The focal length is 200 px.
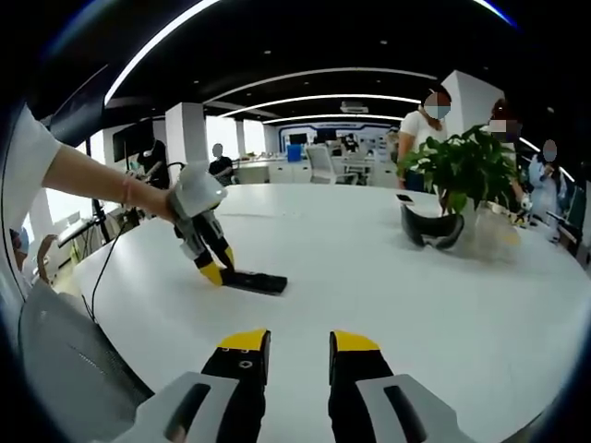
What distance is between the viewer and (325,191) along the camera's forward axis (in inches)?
36.46

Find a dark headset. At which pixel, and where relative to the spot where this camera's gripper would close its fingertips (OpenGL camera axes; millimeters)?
[430,228], offset (331, 76, -283)

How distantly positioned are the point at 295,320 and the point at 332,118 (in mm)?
5795

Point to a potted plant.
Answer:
(462, 171)

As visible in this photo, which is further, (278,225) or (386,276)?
(278,225)

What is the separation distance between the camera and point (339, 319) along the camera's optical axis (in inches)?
9.63

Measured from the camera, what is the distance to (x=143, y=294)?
0.285 metres

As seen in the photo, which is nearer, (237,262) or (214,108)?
(237,262)

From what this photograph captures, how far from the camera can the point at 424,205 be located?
702mm

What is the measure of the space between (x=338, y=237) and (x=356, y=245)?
5.7 centimetres

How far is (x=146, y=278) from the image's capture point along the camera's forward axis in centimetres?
33.6

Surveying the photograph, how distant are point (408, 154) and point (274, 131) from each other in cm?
541.3

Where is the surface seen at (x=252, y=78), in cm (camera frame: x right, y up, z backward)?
(-79.8, 288.7, -262.7)

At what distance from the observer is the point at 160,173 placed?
1.993 m

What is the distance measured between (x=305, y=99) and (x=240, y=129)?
2.028m

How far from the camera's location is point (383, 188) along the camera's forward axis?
0.974m

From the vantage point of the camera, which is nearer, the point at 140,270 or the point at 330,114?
the point at 140,270

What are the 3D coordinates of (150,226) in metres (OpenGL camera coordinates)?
(-0.619, 0.042, -0.655)

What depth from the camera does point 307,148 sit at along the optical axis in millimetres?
2113
